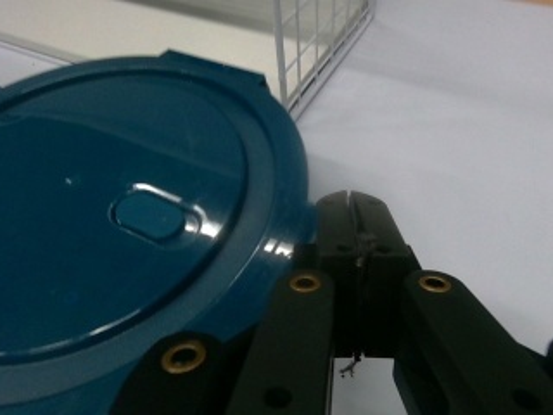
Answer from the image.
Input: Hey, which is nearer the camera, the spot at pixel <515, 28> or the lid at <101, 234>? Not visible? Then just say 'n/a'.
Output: The lid at <101, 234>.
